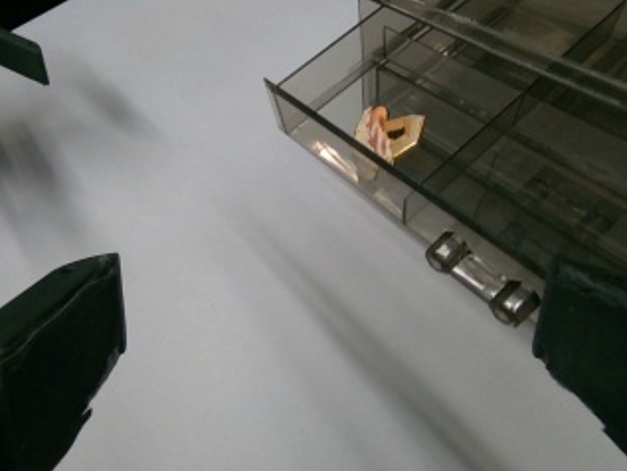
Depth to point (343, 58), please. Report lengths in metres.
about 0.195 m
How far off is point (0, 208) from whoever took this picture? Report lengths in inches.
about 12.2 in
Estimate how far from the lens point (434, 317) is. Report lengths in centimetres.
about 22.5 cm
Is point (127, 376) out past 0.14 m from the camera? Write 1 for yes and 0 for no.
1
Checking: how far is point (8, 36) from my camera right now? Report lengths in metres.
about 0.259 m
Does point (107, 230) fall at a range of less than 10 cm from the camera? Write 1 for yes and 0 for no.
0
